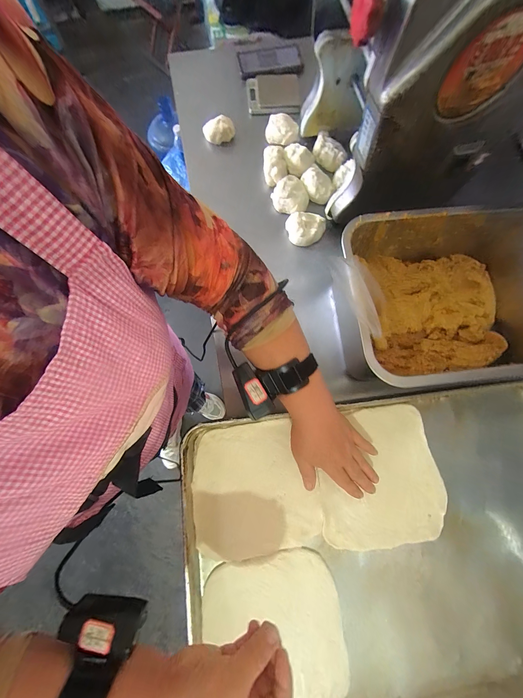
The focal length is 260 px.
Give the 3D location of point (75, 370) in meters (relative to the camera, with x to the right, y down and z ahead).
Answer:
(-0.127, 0.014, 0.175)

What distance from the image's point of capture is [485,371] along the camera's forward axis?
1.122ft

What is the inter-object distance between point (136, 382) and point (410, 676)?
52.4 centimetres

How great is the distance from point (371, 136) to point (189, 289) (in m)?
0.327

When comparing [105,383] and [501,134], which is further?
[501,134]

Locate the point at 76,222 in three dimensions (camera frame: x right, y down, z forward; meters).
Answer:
(-0.113, -0.078, 0.157)

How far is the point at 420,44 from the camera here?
287mm

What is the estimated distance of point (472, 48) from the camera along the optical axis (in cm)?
27.3

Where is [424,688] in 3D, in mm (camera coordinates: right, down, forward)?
(215, 449, 339)

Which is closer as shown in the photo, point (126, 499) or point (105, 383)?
point (105, 383)

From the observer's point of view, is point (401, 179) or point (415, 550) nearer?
point (415, 550)

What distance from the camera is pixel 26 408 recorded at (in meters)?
0.156

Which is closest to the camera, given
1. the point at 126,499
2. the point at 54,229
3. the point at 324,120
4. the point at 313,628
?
the point at 54,229

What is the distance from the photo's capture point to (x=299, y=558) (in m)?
0.372

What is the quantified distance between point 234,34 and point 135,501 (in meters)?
1.791

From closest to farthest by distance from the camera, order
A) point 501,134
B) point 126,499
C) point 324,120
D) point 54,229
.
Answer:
point 54,229
point 501,134
point 324,120
point 126,499

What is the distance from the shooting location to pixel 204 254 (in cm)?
24.1

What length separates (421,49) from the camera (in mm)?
292

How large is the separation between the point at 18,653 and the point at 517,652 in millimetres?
597

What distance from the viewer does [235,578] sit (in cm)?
35.8

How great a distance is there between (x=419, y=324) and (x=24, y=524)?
0.585 m

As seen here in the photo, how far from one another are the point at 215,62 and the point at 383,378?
1.043 metres

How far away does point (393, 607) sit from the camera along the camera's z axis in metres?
0.360
